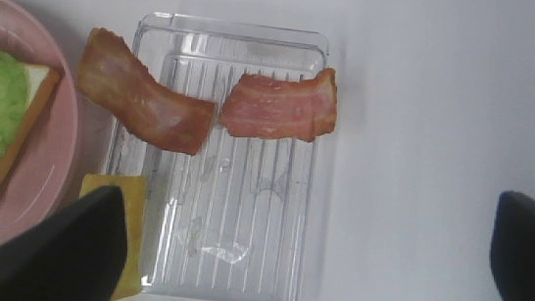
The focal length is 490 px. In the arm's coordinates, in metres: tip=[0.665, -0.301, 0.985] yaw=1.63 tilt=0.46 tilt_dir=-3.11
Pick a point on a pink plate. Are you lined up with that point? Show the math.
Pink plate: at (33, 187)
Where the gripper would land: (301, 169)
Gap right in the image ≈ -0.190 m
Gap up in the image ≈ -0.012 m
Image right, in the arm's axes = (cos(yaw), sin(yaw)) = (cos(1.63), sin(1.63)) = (-0.059, 0.998)
Image up, in the arm's axes = (-sin(yaw), cos(yaw)) = (-0.998, -0.059)
Move = gap right × image right + gap up × image up = -0.190 × (-0.059, 0.998) + (-0.012) × (-0.998, -0.059) = (0.023, -0.189) m
New position = tip + move = (0.665, -0.301) + (0.023, -0.189) = (0.688, -0.490) m
Length of the move = √(0.023² + (-0.189)²) = 0.190 m
Lined up (within 0.02 m)? 0.190 ≥ 0.02, so no
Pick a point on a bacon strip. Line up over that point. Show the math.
Bacon strip: at (170, 120)
Where the gripper would land: (301, 169)
Gap right in the image ≈ -0.095 m
Gap up in the image ≈ 0.037 m
Image right, in the arm's axes = (cos(yaw), sin(yaw)) = (cos(1.63), sin(1.63)) = (-0.059, 0.998)
Image up, in the arm's axes = (-sin(yaw), cos(yaw)) = (-0.998, -0.059)
Move = gap right × image right + gap up × image up = -0.095 × (-0.059, 0.998) + 0.037 × (-0.998, -0.059) = (-0.031, -0.097) m
New position = tip + move = (0.665, -0.301) + (-0.031, -0.097) = (0.634, -0.398) m
Length of the move = √((-0.031)² + (-0.097)²) = 0.102 m
Lined up to begin with (within 0.02 m)? 0.102 ≥ 0.02, so no
